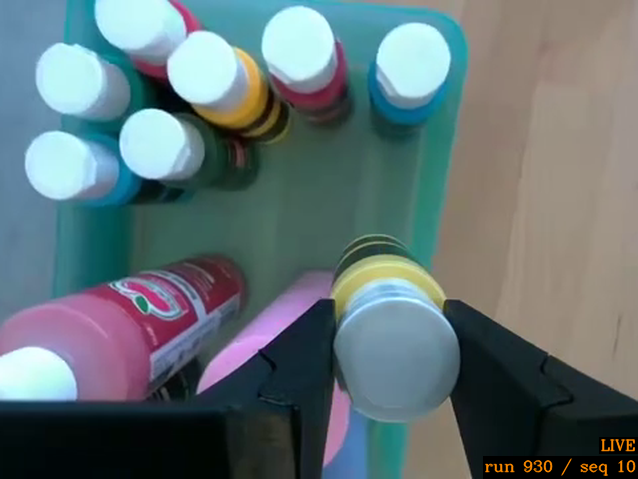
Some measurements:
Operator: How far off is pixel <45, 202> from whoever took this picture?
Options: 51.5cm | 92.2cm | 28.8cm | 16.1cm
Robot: 28.8cm
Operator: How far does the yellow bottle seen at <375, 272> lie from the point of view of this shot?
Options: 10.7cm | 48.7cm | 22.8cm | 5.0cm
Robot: 10.7cm
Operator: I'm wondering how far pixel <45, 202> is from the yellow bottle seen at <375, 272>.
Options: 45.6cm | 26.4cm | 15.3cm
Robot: 26.4cm
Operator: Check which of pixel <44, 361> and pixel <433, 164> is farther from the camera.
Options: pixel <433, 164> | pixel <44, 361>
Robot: pixel <433, 164>
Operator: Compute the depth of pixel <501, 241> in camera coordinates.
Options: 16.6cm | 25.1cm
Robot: 25.1cm
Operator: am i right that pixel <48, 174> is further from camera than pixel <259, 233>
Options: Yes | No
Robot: No
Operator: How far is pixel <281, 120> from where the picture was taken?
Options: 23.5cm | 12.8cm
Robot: 23.5cm
